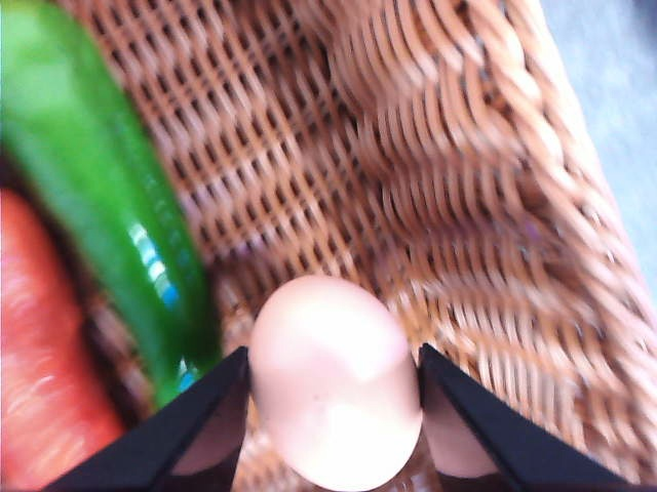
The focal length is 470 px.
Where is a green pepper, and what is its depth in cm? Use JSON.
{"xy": [74, 137], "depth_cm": 10.8}
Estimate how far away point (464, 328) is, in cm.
15.4
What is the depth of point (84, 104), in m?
0.11
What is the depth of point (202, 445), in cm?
8.7
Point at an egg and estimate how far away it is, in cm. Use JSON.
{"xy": [334, 376], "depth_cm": 9.8}
